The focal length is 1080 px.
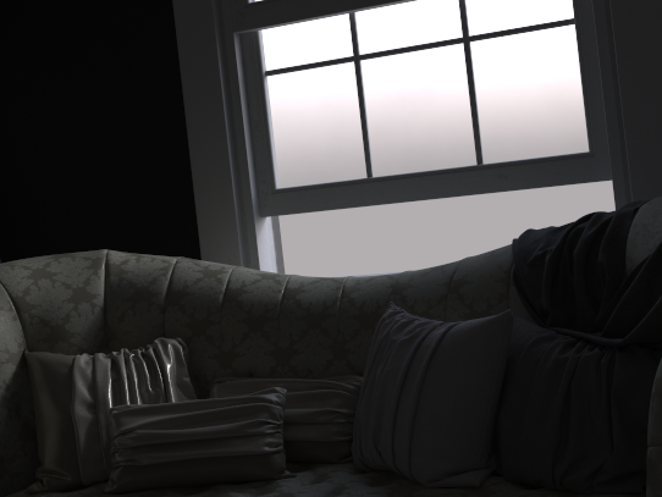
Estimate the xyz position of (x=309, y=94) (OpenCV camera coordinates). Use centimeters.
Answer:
(-8, -59, 411)

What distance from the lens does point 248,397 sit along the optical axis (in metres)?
3.18

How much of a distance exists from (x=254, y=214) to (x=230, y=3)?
818mm

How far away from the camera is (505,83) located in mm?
3786

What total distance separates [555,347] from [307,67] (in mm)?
1727

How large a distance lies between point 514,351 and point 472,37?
137 centimetres

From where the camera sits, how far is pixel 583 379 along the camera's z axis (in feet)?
8.87

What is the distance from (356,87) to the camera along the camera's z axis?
13.2ft

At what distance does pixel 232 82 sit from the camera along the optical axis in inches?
163

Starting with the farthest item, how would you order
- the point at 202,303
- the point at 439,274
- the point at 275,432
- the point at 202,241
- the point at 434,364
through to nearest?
the point at 202,241 → the point at 202,303 → the point at 439,274 → the point at 275,432 → the point at 434,364

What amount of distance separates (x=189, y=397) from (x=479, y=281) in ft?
3.26

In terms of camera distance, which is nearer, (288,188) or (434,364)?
(434,364)

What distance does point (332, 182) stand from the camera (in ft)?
13.4

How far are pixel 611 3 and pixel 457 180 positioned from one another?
809 mm

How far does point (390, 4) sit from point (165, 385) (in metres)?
1.57

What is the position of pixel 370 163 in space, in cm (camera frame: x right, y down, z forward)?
(15, -32, 402)

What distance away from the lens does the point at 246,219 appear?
4181mm

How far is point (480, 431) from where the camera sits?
9.33 ft

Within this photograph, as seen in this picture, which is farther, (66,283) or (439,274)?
(66,283)

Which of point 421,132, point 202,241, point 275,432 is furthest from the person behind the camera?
point 202,241

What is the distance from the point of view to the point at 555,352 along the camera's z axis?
2.80m

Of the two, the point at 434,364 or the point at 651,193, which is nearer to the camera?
the point at 434,364

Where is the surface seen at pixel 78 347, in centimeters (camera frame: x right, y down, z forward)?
(-84, 33, 361)
